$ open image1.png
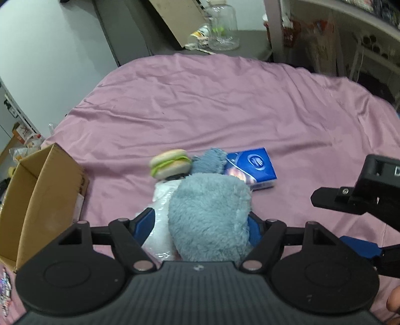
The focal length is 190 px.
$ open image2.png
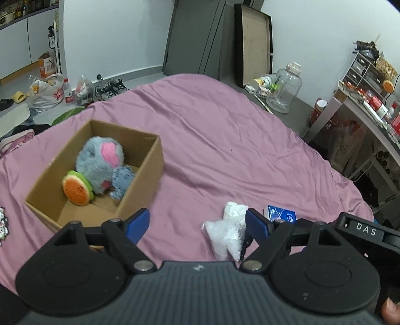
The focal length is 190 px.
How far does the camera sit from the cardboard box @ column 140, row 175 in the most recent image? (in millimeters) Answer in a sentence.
Looking through the camera, the cardboard box @ column 140, row 175 in the most recent image is about 238 millimetres away.

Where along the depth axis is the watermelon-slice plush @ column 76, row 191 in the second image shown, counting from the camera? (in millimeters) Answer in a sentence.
The depth of the watermelon-slice plush @ column 76, row 191 in the second image shown is 255 millimetres.

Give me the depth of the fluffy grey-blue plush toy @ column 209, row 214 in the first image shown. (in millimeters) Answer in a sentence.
The distance from the camera to the fluffy grey-blue plush toy @ column 209, row 214 in the first image shown is 132 millimetres.

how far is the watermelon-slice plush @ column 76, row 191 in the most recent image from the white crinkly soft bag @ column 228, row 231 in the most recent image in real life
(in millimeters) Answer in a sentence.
Going straight from the white crinkly soft bag @ column 228, row 231 in the most recent image to the watermelon-slice plush @ column 76, row 191 in the most recent image covers 252 millimetres.

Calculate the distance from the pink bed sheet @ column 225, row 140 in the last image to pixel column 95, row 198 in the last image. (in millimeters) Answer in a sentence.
In the real scene, the pink bed sheet @ column 225, row 140 in the last image and pixel column 95, row 198 in the last image are separated by 323 millimetres, point to point.

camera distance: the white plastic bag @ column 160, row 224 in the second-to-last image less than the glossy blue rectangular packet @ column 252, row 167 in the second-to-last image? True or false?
True.

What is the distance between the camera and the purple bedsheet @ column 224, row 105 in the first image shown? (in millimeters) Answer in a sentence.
The depth at the purple bedsheet @ column 224, row 105 in the first image shown is 323 millimetres.

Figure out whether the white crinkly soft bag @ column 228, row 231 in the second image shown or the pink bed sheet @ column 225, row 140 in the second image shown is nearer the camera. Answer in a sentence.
Checking the pink bed sheet @ column 225, row 140 in the second image shown against the white crinkly soft bag @ column 228, row 231 in the second image shown, the one with less depth is the white crinkly soft bag.

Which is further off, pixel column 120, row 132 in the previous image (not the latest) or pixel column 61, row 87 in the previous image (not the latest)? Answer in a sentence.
For pixel column 120, row 132 in the previous image (not the latest) versus pixel column 61, row 87 in the previous image (not the latest), the deeper object is pixel column 61, row 87 in the previous image (not the latest).

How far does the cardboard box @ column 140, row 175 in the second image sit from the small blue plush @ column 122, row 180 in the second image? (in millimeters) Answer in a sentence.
A straight line from the small blue plush @ column 122, row 180 in the second image to the cardboard box @ column 140, row 175 in the second image would be 71 millimetres long.

